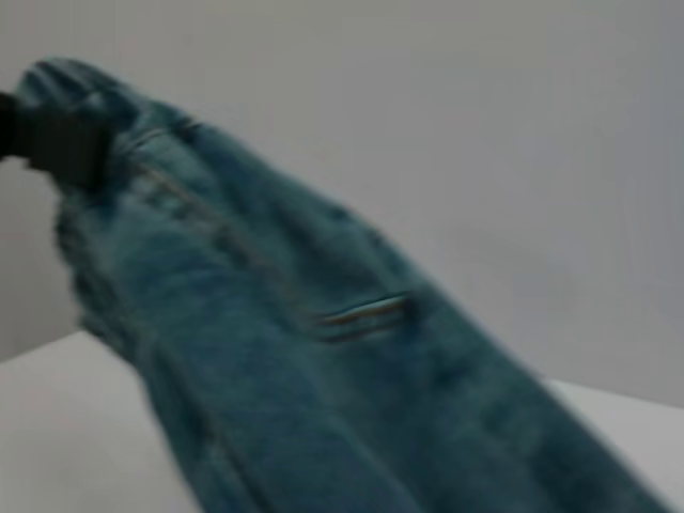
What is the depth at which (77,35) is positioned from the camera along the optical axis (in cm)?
67.5

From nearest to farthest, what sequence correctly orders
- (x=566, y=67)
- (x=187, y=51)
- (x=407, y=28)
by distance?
(x=566, y=67) → (x=407, y=28) → (x=187, y=51)

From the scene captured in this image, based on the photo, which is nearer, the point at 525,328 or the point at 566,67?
the point at 566,67

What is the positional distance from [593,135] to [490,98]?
0.065 metres

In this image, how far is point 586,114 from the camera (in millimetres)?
351

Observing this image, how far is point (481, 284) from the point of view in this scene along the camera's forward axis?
45.9 centimetres

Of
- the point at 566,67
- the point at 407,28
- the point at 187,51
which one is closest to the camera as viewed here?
the point at 566,67

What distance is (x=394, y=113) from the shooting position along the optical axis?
0.439 m

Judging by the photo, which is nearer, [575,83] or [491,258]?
[575,83]

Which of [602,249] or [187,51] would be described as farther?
[187,51]

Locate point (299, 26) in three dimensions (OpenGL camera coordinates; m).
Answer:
(-0.035, 0.165, -0.461)

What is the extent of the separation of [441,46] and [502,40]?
0.041 metres

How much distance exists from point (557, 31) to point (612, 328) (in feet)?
0.594

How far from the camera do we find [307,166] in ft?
1.727

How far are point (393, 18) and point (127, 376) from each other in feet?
1.271

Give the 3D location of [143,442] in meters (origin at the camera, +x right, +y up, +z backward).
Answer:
(-0.148, -0.133, -0.469)

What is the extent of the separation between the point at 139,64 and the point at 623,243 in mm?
466

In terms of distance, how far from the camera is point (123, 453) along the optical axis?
0.461 meters

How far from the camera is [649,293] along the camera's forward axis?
0.374 m

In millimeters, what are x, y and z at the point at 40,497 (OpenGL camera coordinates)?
(-201, -155, -424)

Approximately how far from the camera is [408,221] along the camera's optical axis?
478 mm

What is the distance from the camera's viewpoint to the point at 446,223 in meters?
0.455
